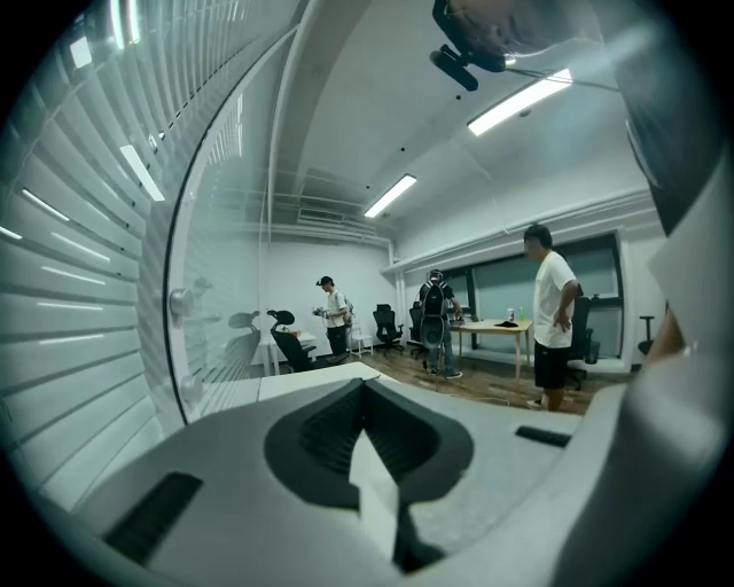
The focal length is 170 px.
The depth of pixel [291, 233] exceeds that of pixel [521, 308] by 0.97 meters.
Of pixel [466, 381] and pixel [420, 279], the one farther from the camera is pixel [420, 279].
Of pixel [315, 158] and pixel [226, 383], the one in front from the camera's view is pixel [226, 383].
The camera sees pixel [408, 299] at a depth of 4.03 meters.
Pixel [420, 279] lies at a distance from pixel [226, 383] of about 3.78 meters.
